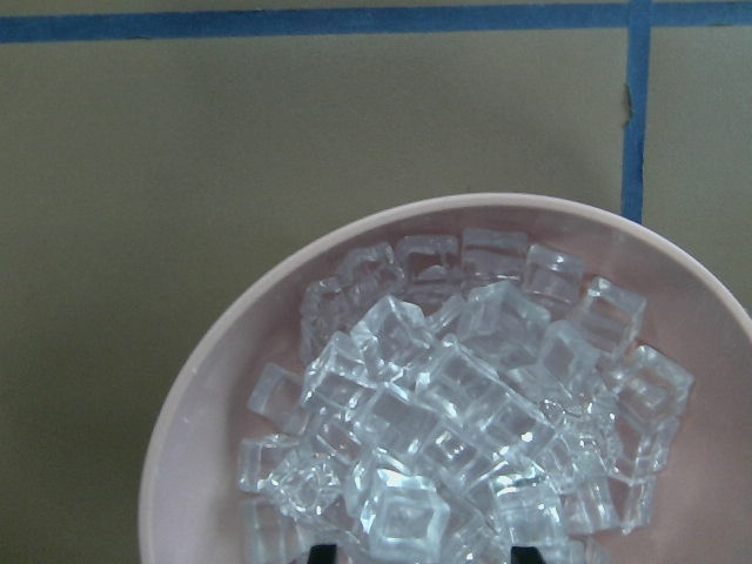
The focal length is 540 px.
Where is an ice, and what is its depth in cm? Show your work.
Position in the image: (275, 398)
Edges: (272, 421), (295, 375)
Span in pixels = sqrt((295 - 272)^2 + (421 - 375)^2) = 51 px
Real span ≈ 2.0 cm
Depth = focal length * real span / span in pixels = 540 * 2.0 / 51 = 21.2 cm
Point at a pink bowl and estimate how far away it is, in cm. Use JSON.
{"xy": [696, 322], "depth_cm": 17.3}
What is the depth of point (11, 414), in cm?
24.5
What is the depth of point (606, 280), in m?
0.190
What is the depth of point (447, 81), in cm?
23.4
